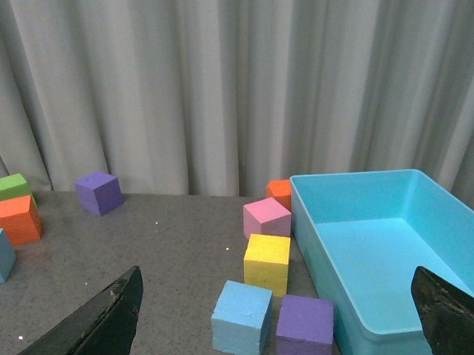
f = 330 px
> The purple cube at (x=304, y=329) sideways from the fingers: how far? I need it in centimeters.
5.5 centimeters right.
> Please estimate how far the purple cube at (x=304, y=329) lies ahead of the gripper tips along its pointing axis. I need it in centimeters.
15.4 centimeters.
